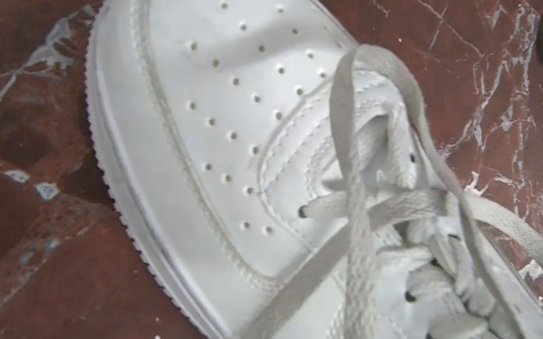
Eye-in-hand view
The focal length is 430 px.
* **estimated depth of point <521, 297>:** 12 cm.
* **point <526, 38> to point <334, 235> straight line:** 20 cm.
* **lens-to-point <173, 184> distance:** 14 cm.
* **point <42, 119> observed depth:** 17 cm.
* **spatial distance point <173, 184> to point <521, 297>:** 11 cm.
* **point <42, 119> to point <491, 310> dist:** 16 cm.
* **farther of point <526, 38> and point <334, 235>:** Point <526, 38>.
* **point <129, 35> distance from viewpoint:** 14 cm.
